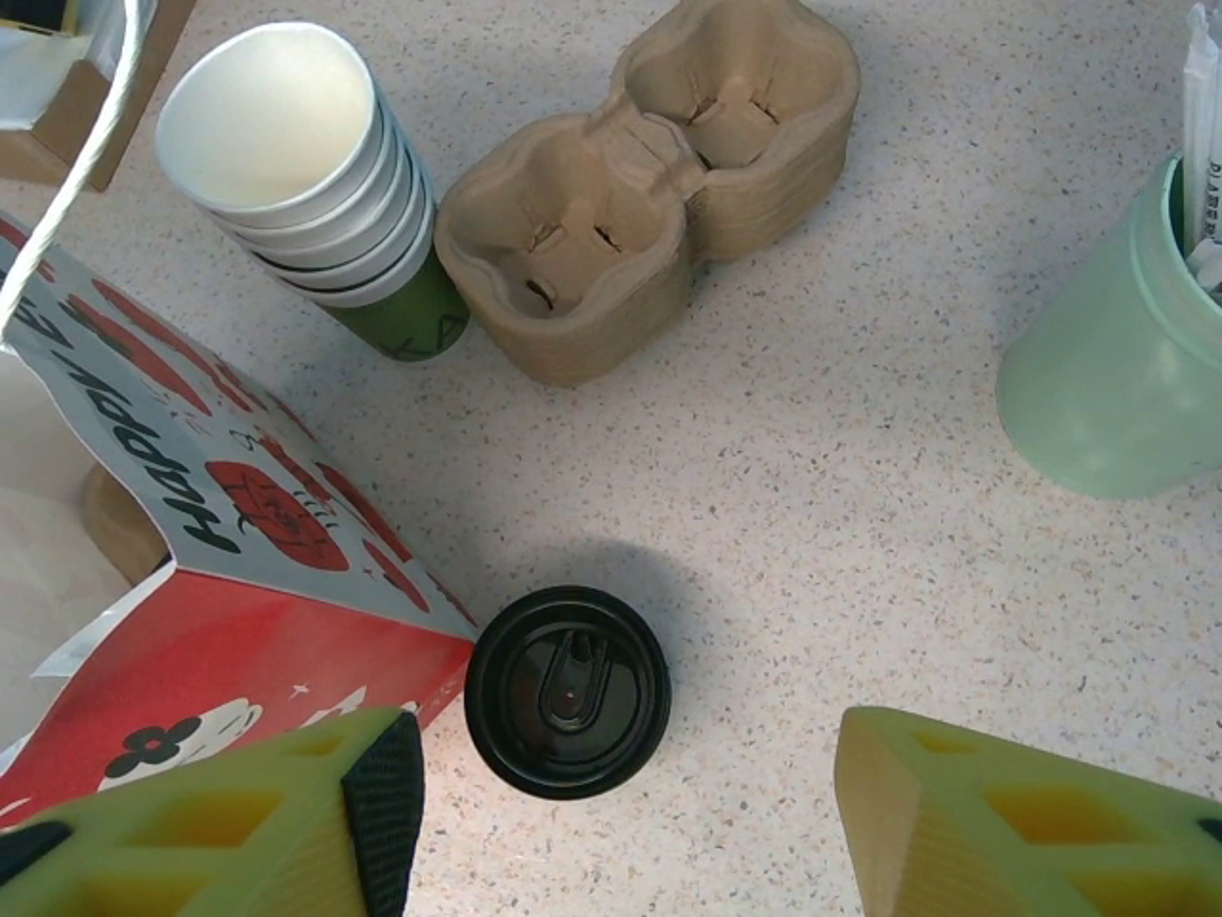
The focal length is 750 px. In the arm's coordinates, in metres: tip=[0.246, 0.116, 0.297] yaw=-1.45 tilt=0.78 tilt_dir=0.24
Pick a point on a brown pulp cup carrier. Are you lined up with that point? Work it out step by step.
Brown pulp cup carrier: at (650, 172)
Where the gripper would land if lowered straight down: (692, 718)
Error right in the picture: about -0.008 m
Error up in the picture: about 0.237 m
Picture right, in the arm's axes = (cos(yaw), sin(yaw)) = (cos(-1.45), sin(-1.45)) = (0.121, -0.993)
Picture up, in the arm's axes = (-sin(yaw), cos(yaw)) = (0.993, 0.121)
Move = error right * picture right + error up * picture up = -0.008 * (0.121, -0.993) + 0.237 * (0.993, 0.121) = (0.234, 0.037) m
New position = tip + move = (0.246, 0.116) + (0.234, 0.037) = (0.480, 0.153) m
Distance to move = sqrt(0.234^2 + 0.037^2) = 0.237 m
Lined up (within 0.02 m)? 0.237 >= 0.02, so no
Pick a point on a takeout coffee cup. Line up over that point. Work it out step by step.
Takeout coffee cup: at (287, 144)
Where the gripper would land if lowered straight down: (692, 718)
Error right in the picture: about -0.156 m
Error up in the picture: about 0.230 m
Picture right, in the arm's axes = (cos(yaw), sin(yaw)) = (cos(-1.45), sin(-1.45)) = (0.121, -0.993)
Picture up, in the arm's axes = (-sin(yaw), cos(yaw)) = (0.993, 0.121)
Move = error right * picture right + error up * picture up = -0.156 * (0.121, -0.993) + 0.230 * (0.993, 0.121) = (0.210, 0.183) m
New position = tip + move = (0.246, 0.116) + (0.210, 0.183) = (0.456, 0.299) m
Distance to move = sqrt(0.210^2 + 0.183^2) = 0.279 m
Lined up before moving (within 0.02 m)? 0.279 >= 0.02, so no
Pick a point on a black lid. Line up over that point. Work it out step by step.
Black lid: at (568, 690)
Where the gripper would land if lowered straight down: (692, 718)
Error right in the picture: about -0.055 m
Error up in the picture: about 0.013 m
Picture right, in the arm's axes = (cos(yaw), sin(yaw)) = (cos(-1.45), sin(-1.45)) = (0.121, -0.993)
Picture up, in the arm's axes = (-sin(yaw), cos(yaw)) = (0.993, 0.121)
Move = error right * picture right + error up * picture up = -0.055 * (0.121, -0.993) + 0.013 * (0.993, 0.121) = (0.006, 0.056) m
New position = tip + move = (0.246, 0.116) + (0.006, 0.056) = (0.252, 0.172) m
Distance to move = sqrt(0.006^2 + 0.056^2) = 0.056 m
Lined up before moving (within 0.02 m)? 0.056 >= 0.02, so no
